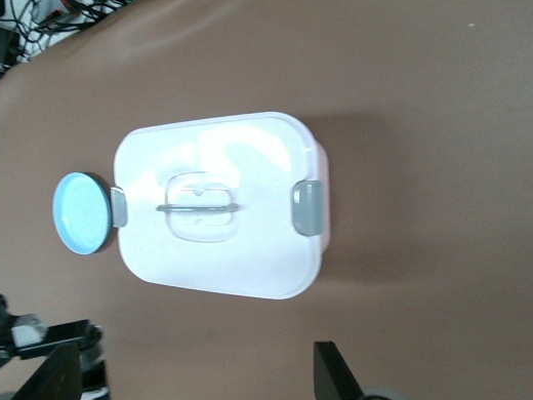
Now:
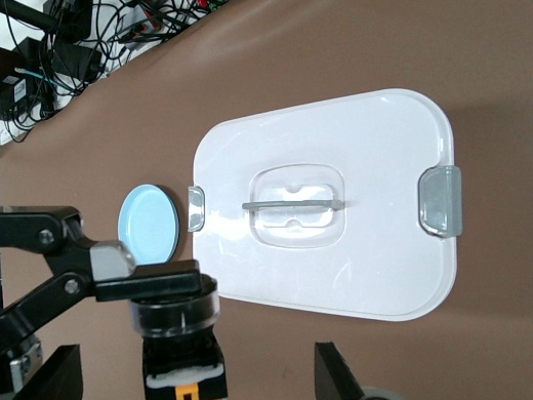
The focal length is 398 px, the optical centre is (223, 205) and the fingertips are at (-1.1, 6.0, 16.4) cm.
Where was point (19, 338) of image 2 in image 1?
out of view
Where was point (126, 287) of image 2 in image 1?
[39, 349]
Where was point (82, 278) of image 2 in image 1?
[8, 348]
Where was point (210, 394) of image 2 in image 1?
out of view
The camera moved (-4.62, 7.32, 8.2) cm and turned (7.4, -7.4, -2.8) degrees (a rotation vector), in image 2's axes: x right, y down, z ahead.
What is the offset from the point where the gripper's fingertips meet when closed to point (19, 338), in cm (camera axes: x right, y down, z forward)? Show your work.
In image 1: out of view, so can't triangulate
Estimated depth ≈ 15.0 cm
Right of the camera = (x − centre x) × depth / focal length = (19 − 223) × 15.0 / 398 = -7.7 cm
Down from the camera = (y − centre y) × depth / focal length = (338 − 205) × 15.0 / 398 = 5.0 cm
Offset = (right, down, depth) − fingertips = (-7.7, 5.0, 15.0) − (-1.1, 6.0, 16.4) = (-6.6, -1.0, -1.4) cm
Between the fingers? no
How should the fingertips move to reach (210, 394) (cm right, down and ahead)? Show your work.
In image 1: out of view, so can't triangulate
Estimated depth ≈ 14.8 cm
Right of the camera = (x − centre x) × depth / focal length = (210 − 223) × 14.8 / 398 = -0.5 cm
Down from the camera = (y − centre y) × depth / focal length = (394 − 205) × 14.8 / 398 = 7.0 cm
Offset = (right, down, depth) − fingertips = (-0.5, 7.0, 14.8) − (-1.1, 6.0, 16.4) = (0.6, 1.0, -1.6) cm
Between the fingers? yes
